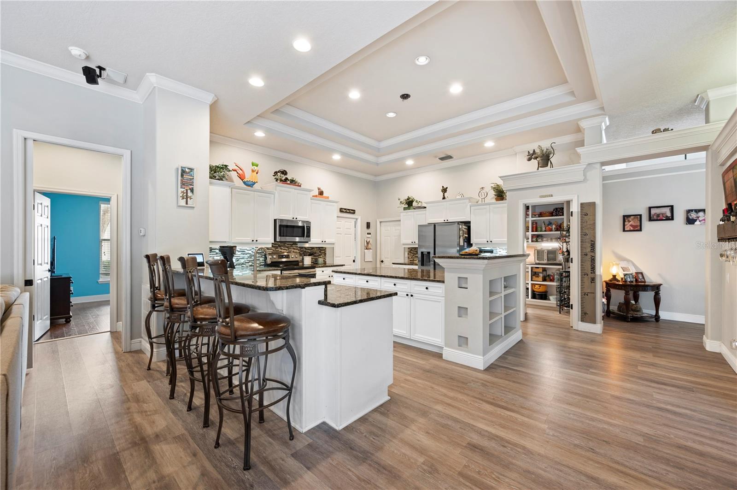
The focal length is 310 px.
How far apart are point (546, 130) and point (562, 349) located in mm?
3338

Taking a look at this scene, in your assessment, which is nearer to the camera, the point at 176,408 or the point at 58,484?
the point at 58,484

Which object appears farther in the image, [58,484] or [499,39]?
[499,39]

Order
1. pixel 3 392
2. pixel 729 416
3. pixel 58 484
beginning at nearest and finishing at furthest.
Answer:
pixel 3 392 < pixel 58 484 < pixel 729 416

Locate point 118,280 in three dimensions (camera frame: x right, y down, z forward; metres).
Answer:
(-3.73, 0.53, 4.67)

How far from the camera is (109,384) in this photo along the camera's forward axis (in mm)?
2783

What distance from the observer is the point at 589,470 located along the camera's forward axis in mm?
1742

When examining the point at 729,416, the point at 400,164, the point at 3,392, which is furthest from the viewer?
the point at 400,164

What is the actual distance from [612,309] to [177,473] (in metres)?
6.85

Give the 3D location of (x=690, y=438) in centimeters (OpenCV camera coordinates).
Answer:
(209, 126, 204)

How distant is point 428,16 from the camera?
8.99ft

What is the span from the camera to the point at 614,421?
87.7 inches

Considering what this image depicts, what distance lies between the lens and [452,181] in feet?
22.7

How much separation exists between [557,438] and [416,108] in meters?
4.48

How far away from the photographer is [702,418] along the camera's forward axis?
2.27m

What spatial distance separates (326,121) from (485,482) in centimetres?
531

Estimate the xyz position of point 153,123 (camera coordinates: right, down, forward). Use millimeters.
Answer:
(-2419, -1364, 3521)

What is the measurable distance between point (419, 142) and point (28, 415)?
603 centimetres

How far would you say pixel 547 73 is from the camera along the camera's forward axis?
12.8 ft

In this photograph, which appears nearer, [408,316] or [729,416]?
[729,416]

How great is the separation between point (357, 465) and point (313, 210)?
5205mm

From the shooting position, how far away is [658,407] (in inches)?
95.2

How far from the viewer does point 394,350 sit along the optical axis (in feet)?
12.5
